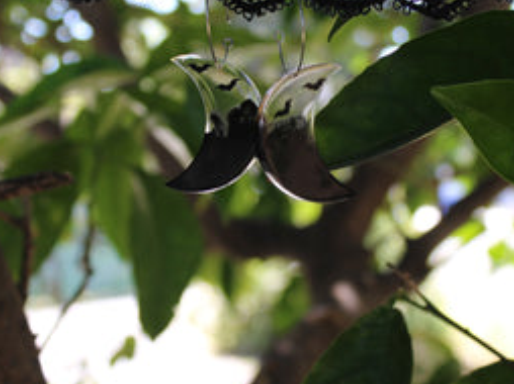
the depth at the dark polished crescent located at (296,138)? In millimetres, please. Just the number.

370

